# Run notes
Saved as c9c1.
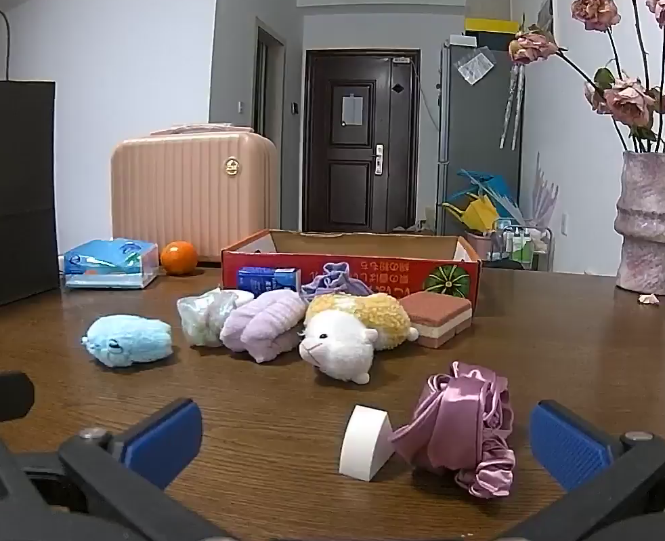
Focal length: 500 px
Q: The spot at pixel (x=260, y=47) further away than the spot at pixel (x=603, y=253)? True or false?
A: true
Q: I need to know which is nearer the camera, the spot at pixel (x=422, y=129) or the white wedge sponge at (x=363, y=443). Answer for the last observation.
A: white wedge sponge at (x=363, y=443)
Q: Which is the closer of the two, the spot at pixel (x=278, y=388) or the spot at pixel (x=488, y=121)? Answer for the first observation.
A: spot at pixel (x=278, y=388)
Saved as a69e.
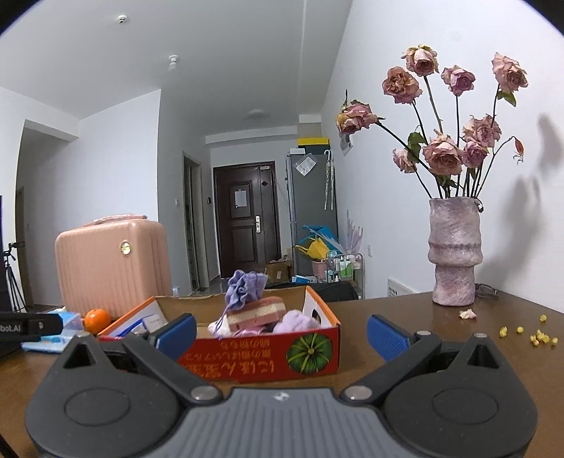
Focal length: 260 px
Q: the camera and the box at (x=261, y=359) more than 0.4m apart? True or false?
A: false
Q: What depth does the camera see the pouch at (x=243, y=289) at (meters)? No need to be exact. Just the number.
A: 0.3
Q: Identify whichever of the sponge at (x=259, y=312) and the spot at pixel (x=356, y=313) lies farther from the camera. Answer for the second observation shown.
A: spot at pixel (x=356, y=313)
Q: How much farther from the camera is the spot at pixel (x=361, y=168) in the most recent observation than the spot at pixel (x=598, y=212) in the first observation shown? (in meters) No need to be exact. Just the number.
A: 0.3
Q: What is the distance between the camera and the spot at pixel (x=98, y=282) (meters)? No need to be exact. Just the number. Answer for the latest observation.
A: 0.5
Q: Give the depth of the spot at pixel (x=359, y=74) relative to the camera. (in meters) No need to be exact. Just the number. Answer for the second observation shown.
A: 1.5
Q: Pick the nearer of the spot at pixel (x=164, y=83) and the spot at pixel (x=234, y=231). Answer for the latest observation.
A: spot at pixel (x=164, y=83)
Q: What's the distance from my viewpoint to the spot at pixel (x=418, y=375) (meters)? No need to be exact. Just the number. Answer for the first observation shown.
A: 0.4
